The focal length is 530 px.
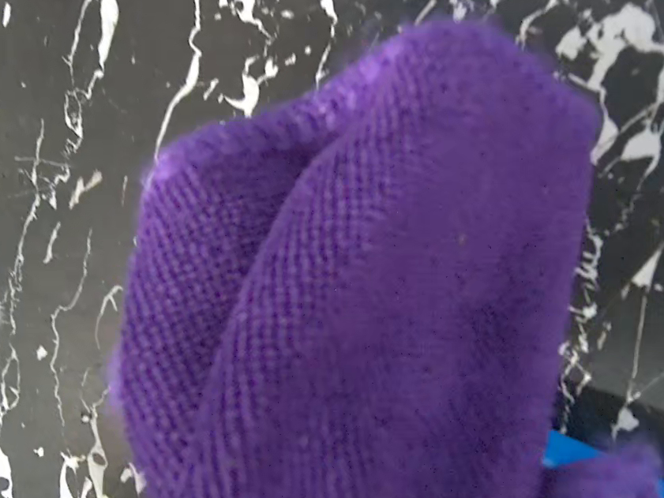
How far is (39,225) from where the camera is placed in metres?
0.23

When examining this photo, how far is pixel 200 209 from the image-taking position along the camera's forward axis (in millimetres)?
72

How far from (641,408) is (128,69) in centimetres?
20.9

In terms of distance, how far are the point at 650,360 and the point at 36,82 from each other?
246 mm

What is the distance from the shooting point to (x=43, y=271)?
0.755 feet

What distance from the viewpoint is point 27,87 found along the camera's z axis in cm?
23.0

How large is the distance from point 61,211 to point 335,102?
18.5 cm

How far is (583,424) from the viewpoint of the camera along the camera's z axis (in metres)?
0.15

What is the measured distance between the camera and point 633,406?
5.89 inches

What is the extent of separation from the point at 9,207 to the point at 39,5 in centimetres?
7.9

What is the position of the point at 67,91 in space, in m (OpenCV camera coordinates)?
(-0.106, -0.058, 0.223)

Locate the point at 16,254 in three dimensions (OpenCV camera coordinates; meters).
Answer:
(-0.137, 0.003, 0.235)

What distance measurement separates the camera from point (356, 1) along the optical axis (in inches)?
7.04

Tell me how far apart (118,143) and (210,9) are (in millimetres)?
60

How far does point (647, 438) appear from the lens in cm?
14.8

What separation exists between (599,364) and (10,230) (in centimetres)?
23.7

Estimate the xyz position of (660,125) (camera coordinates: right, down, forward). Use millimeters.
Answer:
(91, -31, 147)

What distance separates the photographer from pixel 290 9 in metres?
0.19
